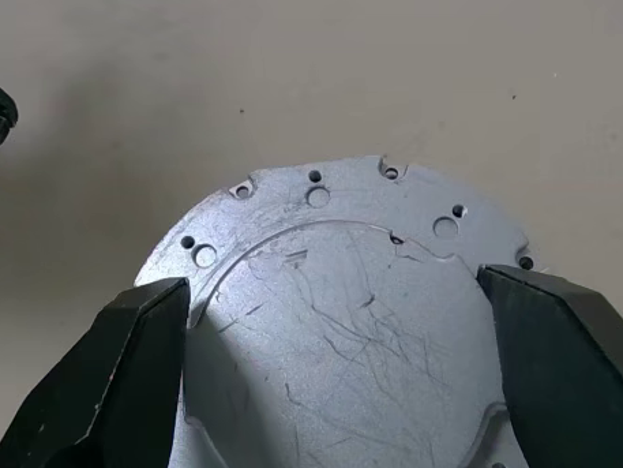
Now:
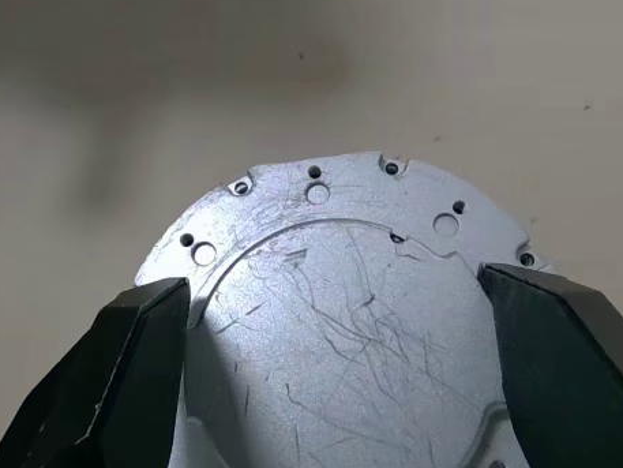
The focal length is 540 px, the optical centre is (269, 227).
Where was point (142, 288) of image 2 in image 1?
on the gripper
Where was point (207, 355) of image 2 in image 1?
moved
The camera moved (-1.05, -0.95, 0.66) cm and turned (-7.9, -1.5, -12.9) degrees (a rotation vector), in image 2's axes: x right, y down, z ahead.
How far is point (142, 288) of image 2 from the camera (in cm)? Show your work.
Same point in image 1: it moves with the camera, so can't triangulate
Estimated depth ≈ 9.8 cm
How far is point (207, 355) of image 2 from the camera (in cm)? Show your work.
Same point in image 1: it moved, so can't triangulate
Estimated depth ≈ 10.0 cm
